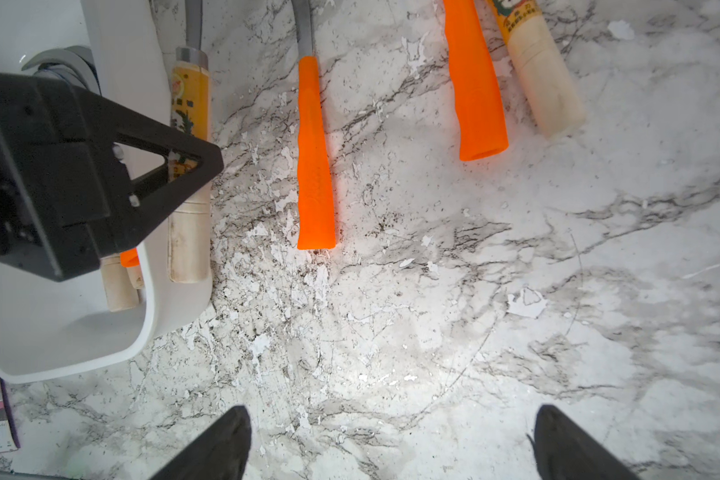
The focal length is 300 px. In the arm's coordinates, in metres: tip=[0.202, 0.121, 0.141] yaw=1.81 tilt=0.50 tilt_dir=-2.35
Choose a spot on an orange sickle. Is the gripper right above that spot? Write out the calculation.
Orange sickle: at (475, 75)
Where the gripper would land: (436, 319)
Offset right in the picture ~ 0.025 m
Offset up in the picture ~ 0.158 m
Picture right, in the arm's axes = (cos(yaw), sin(yaw)) = (cos(1.81), sin(1.81)) = (-0.237, 0.972)
Picture up, in the arm's axes = (-sin(yaw), cos(yaw)) = (-0.972, -0.237)
Move = offset right * picture right + offset up * picture up = 0.025 * (-0.237, 0.972) + 0.158 * (-0.972, -0.237) = (-0.160, -0.013) m
Target = tip + move = (0.202, 0.121) + (-0.160, -0.013) = (0.042, 0.108) m
Length of the move = sqrt((-0.160)**2 + (-0.013)**2) = 0.161 m
Lined up (within 0.02 m)? 0.161 >= 0.02, so no
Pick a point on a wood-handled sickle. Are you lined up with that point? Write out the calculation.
Wood-handled sickle: at (541, 66)
Where the gripper would land: (436, 319)
Offset right in the picture ~ 0.062 m
Offset up in the picture ~ 0.152 m
Picture right, in the arm's axes = (cos(yaw), sin(yaw)) = (cos(1.81), sin(1.81)) = (-0.237, 0.972)
Picture up, in the arm's axes = (-sin(yaw), cos(yaw)) = (-0.972, -0.237)
Move = offset right * picture right + offset up * picture up = 0.062 * (-0.237, 0.972) + 0.152 * (-0.972, -0.237) = (-0.162, 0.024) m
Target = tip + move = (0.202, 0.121) + (-0.162, 0.024) = (0.040, 0.145) m
Length of the move = sqrt((-0.162)**2 + 0.024**2) = 0.164 m
Lined up (within 0.02 m)? 0.164 >= 0.02, so no
